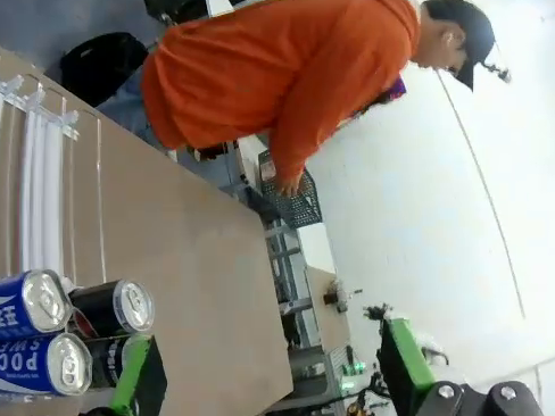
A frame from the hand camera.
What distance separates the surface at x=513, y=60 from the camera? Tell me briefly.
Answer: The z-distance from the camera to the surface at x=513, y=60 is 426.8 cm.
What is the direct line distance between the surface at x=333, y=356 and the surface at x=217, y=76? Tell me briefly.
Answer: The distance of the surface at x=333, y=356 from the surface at x=217, y=76 is about 217.7 cm.
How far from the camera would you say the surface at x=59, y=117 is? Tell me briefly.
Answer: From where the picture was taken, the surface at x=59, y=117 is about 54.0 cm away.
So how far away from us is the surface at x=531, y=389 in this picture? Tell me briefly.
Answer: The camera sees the surface at x=531, y=389 at a depth of 344.7 cm.
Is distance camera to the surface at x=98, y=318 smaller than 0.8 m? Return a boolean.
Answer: true
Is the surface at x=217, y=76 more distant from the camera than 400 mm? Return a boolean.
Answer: true
